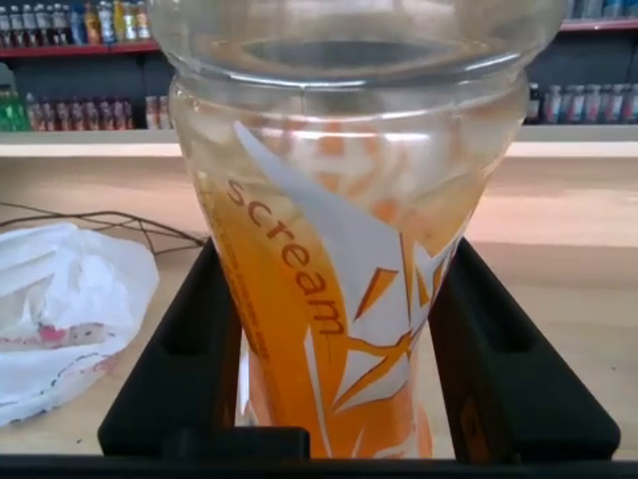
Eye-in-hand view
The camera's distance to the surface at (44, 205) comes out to 30.7 in.
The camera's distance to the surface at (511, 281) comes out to 22.1 in.
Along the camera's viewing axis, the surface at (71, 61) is 83.7 in out.
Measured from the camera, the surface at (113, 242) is 19.9 in away.
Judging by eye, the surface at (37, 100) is 79.4 in from the camera.
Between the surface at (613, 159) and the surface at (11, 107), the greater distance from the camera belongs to the surface at (11, 107).
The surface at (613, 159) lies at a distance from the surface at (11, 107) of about 95.4 in.
